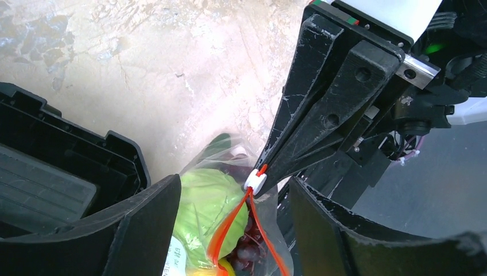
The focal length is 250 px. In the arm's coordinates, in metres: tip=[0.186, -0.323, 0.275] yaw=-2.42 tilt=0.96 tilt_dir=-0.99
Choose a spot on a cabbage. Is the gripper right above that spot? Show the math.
Cabbage: pixel (212, 194)
Spot straight below the gripper: (217, 174)
Offset right in the picture ≈ -0.006 m
Offset up in the picture ≈ -0.017 m
Picture right, in the arm's axes = (cos(yaw), sin(yaw)) = (cos(-2.42), sin(-2.42)) = (-0.751, -0.661)
Picture up, in the arm's axes = (-sin(yaw), cos(yaw)) = (0.661, -0.751)
Move = offset right · picture right + offset up · picture up = -0.006 · (-0.751, -0.661) + (-0.017) · (0.661, -0.751) = (-0.007, 0.017) m
Target = tip + move = (0.186, -0.323) + (-0.007, 0.017) = (0.179, -0.306) m
Distance to move = √((-0.007)² + 0.017²) = 0.018 m
Lined up (within 0.02 m)? 0.018 < 0.02, so yes
